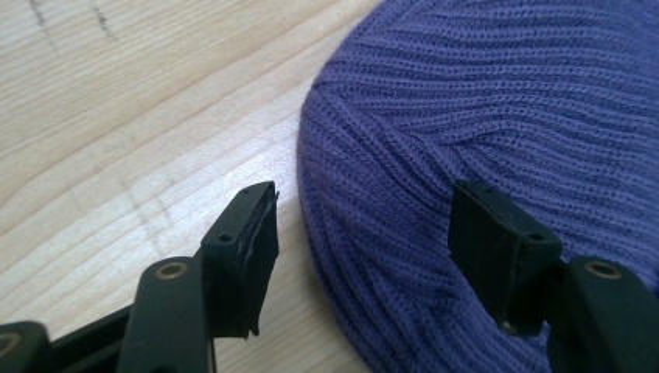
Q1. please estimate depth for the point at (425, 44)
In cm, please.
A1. 10.5

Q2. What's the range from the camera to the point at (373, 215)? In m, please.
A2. 0.101

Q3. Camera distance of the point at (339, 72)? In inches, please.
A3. 4.2

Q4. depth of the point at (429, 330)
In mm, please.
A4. 100

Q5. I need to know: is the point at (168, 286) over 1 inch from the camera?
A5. yes

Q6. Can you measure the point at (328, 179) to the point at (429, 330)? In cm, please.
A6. 5.4

